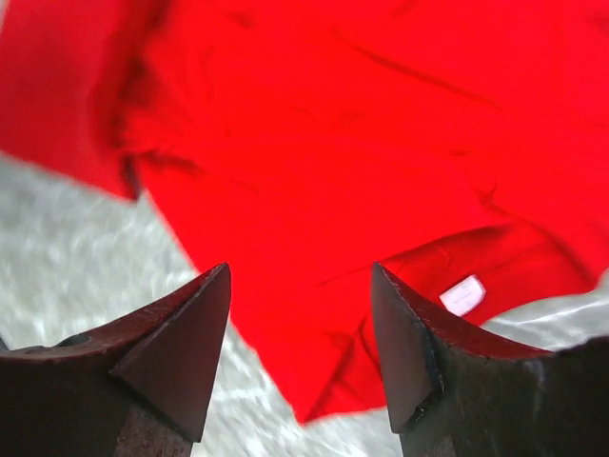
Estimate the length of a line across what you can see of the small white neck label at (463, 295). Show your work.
Actual size ~ 1.8 cm
Edge pixels: (456, 284), (471, 308)
Apparent size = sqrt((471 - 456)**2 + (308 - 284)**2) = 28 px
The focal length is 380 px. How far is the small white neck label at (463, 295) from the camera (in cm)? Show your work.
Distance from the camera = focal length * actual size / apparent size = 380 * 1.8 / 28 = 24.4 cm
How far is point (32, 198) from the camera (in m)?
0.336
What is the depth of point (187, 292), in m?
0.111
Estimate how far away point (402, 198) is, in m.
0.251
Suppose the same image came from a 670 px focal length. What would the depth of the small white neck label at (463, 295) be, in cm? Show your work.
Distance from the camera = focal length * actual size / apparent size = 670 * 1.8 / 28 = 43.1 cm
